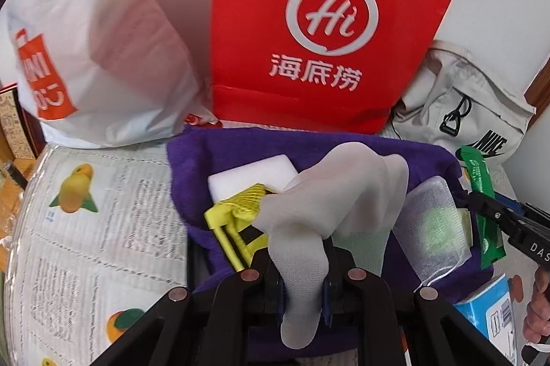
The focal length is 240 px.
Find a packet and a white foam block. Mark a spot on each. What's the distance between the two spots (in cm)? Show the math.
Packet: pixel (478, 173), depth: about 18.4 cm
White foam block: pixel (252, 178), depth: about 20.2 cm
Offset across the image: about 21.9 cm
Depth offset = 20.2 - 18.4 = 1.8 cm
Straight-line distance = sqrt(offset across the image^2 + depth offset^2) = sqrt(21.9^2 + 1.8^2) = 22.0 cm
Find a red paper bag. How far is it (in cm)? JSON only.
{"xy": [328, 20], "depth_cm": 18.2}
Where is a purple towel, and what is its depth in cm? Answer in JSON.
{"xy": [237, 149], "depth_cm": 22.9}
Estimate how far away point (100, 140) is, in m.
0.182
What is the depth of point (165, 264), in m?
0.170
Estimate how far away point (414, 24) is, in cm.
18.1
